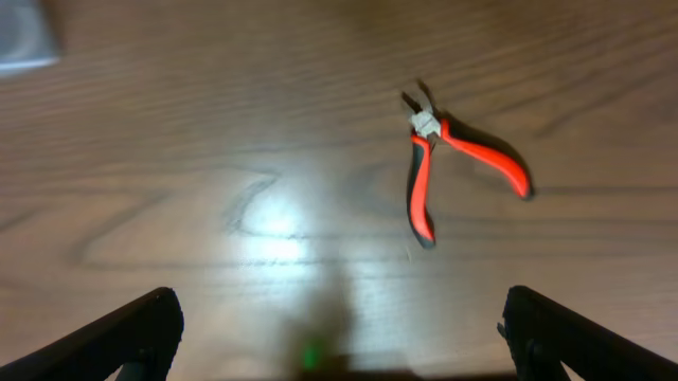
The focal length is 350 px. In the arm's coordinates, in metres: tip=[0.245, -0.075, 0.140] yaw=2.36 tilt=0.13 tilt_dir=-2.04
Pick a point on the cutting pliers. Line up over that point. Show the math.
Cutting pliers: at (434, 123)
Going straight down, the gripper lands at: (345, 173)
Error right in the picture ≈ 0.056 m
Error up in the picture ≈ 0.036 m
Picture right, in the arm's axes = (cos(yaw), sin(yaw)) = (cos(2.36), sin(2.36)) = (-0.710, 0.704)
Picture up, in the arm's axes = (-sin(yaw), cos(yaw)) = (-0.704, -0.710)
Move = error right × picture right + error up × picture up = 0.056 × (-0.710, 0.704) + 0.036 × (-0.704, -0.710) = (-0.065, 0.014) m
New position = tip + move = (0.245, -0.075) + (-0.065, 0.014) = (0.180, -0.061) m
Distance to move = √((-0.065)² + 0.014²) = 0.066 m
Already lined up (within 0.02 m)? 0.066 ≥ 0.02, so no
